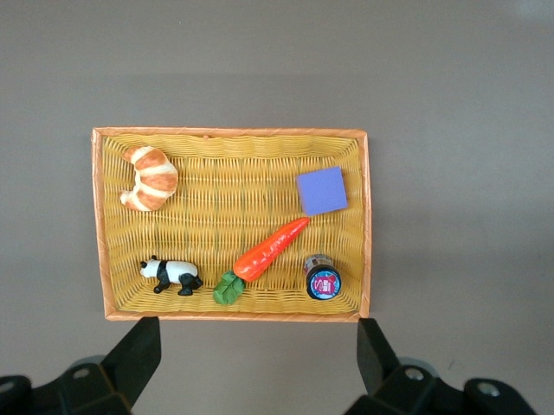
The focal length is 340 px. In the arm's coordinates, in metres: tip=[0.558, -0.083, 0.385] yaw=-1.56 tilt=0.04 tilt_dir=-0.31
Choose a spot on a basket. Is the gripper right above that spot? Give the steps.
Basket: at (235, 194)
Spot straight below the gripper: (270, 240)
Offset right in the picture: about -0.055 m
Offset up in the picture: about 0.071 m
Picture right, in the arm's axes = (cos(yaw), sin(yaw)) = (cos(-1.56), sin(-1.56)) = (0.011, -1.000)
Picture up, in the arm's axes = (-sin(yaw), cos(yaw)) = (1.000, 0.011)
Move = offset right * picture right + offset up * picture up = -0.055 * (0.011, -1.000) + 0.071 * (1.000, 0.011) = (0.070, 0.056) m
Goal = tip + move = (0.558, -0.083) + (0.070, 0.056) = (0.628, -0.027) m
Distance to move = sqrt(0.070^2 + 0.056^2) = 0.090 m
Lined up (within 0.02 m)? 0.090 >= 0.02, so no
